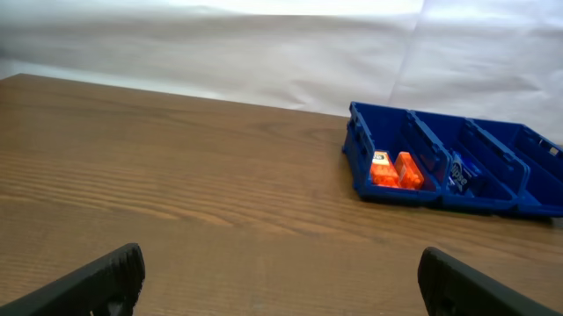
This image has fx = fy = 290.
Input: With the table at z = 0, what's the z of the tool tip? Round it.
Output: 0.16 metres
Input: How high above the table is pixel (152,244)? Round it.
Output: 0.00 metres
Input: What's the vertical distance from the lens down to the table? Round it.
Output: 0.25 metres
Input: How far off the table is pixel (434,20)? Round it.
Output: 0.20 metres
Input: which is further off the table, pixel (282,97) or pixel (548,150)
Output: pixel (548,150)
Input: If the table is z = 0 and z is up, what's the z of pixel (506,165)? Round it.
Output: 0.07 metres
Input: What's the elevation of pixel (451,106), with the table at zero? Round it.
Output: 0.05 metres
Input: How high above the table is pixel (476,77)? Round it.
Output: 0.11 metres
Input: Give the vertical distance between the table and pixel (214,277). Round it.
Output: 0.00 metres
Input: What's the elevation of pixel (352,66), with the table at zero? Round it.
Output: 0.10 metres
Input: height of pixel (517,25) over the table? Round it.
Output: 0.21 metres
